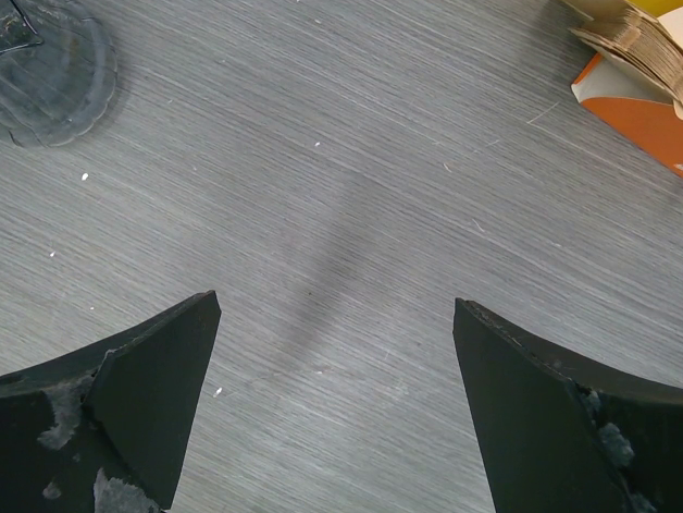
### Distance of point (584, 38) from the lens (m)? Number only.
0.277

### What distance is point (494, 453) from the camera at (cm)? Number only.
11.1

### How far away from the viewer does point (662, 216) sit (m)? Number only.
0.307

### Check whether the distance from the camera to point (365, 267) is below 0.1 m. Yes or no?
no

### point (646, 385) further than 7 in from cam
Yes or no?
no

